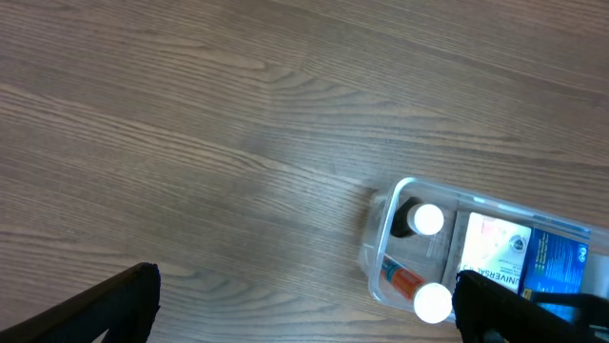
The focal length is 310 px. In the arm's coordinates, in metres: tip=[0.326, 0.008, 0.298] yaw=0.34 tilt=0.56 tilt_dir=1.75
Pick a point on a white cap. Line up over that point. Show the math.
White cap: at (432, 300)
Spot straight below the gripper: (280, 219)
Error right in the image ~ 0.127 m
Error up in the image ~ -0.059 m
Image right, in the arm's axes = (cos(yaw), sin(yaw)) = (cos(0.34), sin(0.34)) = (0.943, 0.333)
Image up, in the arm's axes = (-sin(yaw), cos(yaw)) = (-0.333, 0.943)
Move = error right * image right + error up * image up = 0.127 * (0.943, 0.333) + (-0.059) * (-0.333, 0.943) = (0.139, -0.013) m
Target = tip + move = (0.326, 0.008) + (0.139, -0.013) = (0.465, -0.005) m
Length of the move = sqrt(0.139**2 + (-0.013)**2) = 0.140 m
Lined up to begin with (within 0.02 m)? 0.140 >= 0.02, so no
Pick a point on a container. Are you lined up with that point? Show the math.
Container: at (428, 253)
Spot straight below the gripper: (280, 219)
Error right in the image ~ 0.198 m
Error up in the image ~ -0.043 m
Image right, in the arm's axes = (cos(yaw), sin(yaw)) = (cos(0.34), sin(0.34)) = (0.943, 0.333)
Image up, in the arm's axes = (-sin(yaw), cos(yaw)) = (-0.333, 0.943)
Move = error right * image right + error up * image up = 0.198 * (0.943, 0.333) + (-0.043) * (-0.333, 0.943) = (0.201, 0.025) m
Target = tip + move = (0.326, 0.008) + (0.201, 0.025) = (0.527, 0.033) m
Length of the move = sqrt(0.201**2 + 0.025**2) = 0.203 m
Lined up (within 0.02 m)? 0.203 >= 0.02, so no
